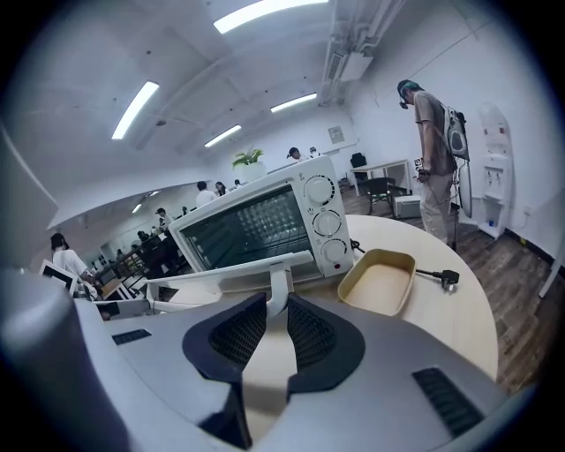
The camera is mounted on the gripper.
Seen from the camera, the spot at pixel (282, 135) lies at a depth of 386.0 cm.
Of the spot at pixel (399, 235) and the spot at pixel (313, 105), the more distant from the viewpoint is the spot at pixel (313, 105).
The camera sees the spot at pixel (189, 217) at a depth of 27.7 cm.
